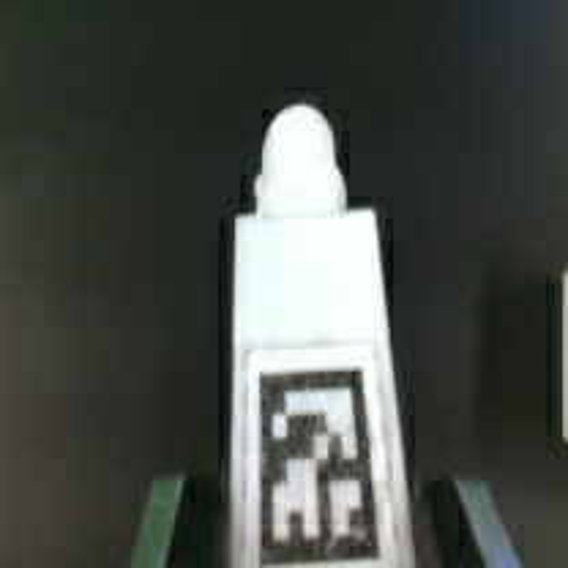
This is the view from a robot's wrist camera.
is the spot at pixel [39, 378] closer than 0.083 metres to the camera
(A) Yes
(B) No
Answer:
(B) No
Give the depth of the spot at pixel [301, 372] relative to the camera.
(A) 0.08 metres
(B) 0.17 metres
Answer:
(A) 0.08 metres
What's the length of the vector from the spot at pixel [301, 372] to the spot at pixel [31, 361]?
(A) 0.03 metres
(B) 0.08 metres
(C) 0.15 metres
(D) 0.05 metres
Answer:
(B) 0.08 metres
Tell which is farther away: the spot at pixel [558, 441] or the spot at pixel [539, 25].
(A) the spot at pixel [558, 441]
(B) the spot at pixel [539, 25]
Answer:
(B) the spot at pixel [539, 25]
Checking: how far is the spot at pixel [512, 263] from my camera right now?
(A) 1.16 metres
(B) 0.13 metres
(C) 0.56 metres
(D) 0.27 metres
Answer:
(B) 0.13 metres
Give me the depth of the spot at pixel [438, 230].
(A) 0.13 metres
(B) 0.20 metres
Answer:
(A) 0.13 metres
